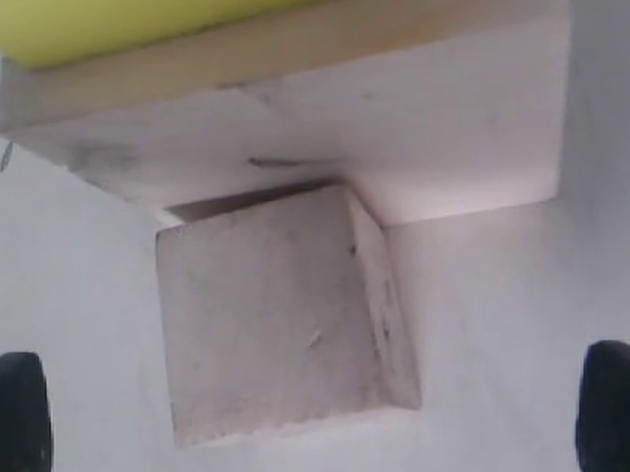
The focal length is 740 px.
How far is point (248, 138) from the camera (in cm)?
11.7
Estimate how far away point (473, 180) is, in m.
0.145
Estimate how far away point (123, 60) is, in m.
0.105
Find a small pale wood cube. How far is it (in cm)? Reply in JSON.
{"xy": [285, 336], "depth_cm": 13.0}
